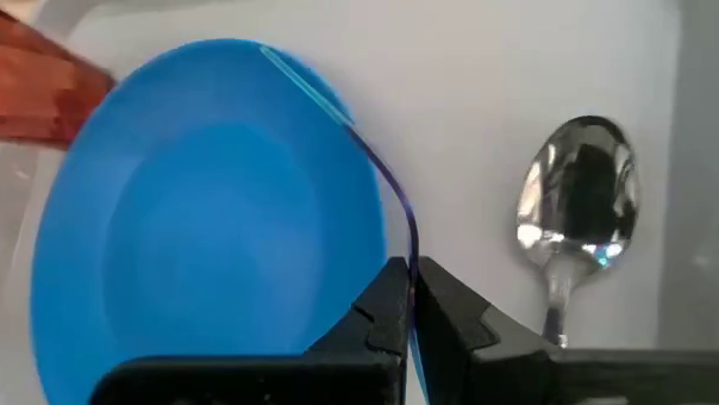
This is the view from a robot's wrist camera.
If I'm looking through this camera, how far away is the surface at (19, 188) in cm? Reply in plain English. That's 31.4 cm.
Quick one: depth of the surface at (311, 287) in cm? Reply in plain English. The camera is 19.6 cm from the surface at (311, 287).
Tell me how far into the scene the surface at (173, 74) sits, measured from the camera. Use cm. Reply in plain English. I'd say 23.7 cm.
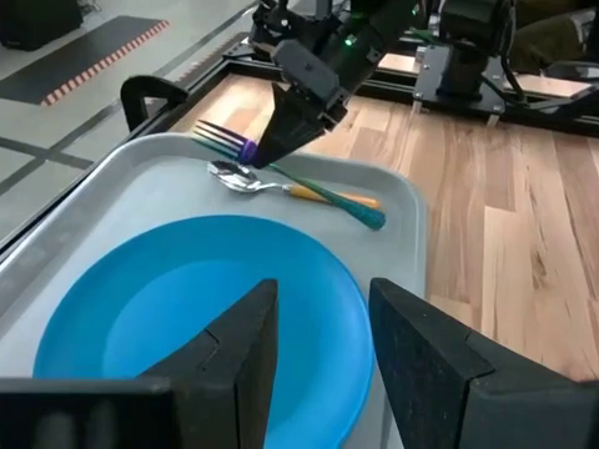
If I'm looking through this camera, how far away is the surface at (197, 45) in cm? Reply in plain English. That's 304.1 cm.
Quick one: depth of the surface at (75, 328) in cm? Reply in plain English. The camera is 31.2 cm from the surface at (75, 328).
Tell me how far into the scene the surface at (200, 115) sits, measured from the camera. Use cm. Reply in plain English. I'd say 58.1 cm.
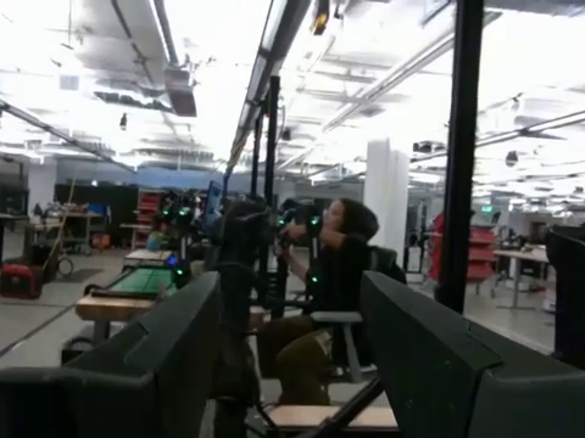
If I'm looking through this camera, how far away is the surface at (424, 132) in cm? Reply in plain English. That's 516.2 cm.
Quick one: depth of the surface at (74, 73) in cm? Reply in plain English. The camera is 469.1 cm from the surface at (74, 73).
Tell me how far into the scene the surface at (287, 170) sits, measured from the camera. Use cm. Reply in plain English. I'd say 573.6 cm.
